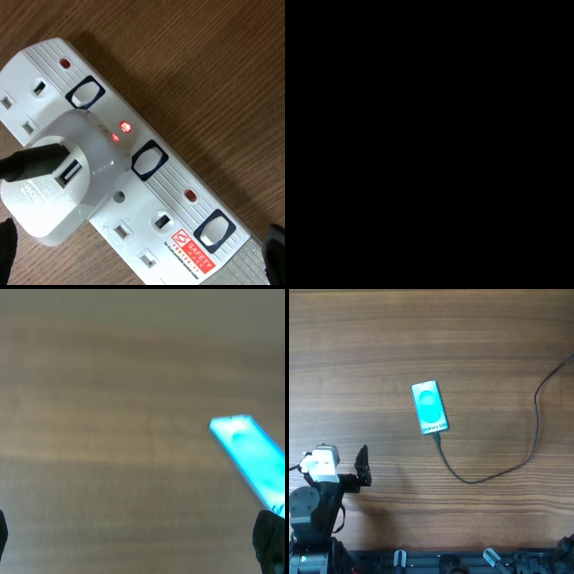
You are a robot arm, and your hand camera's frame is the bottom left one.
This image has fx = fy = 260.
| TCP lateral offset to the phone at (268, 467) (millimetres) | 155 to the right |
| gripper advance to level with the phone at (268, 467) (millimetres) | 176 |
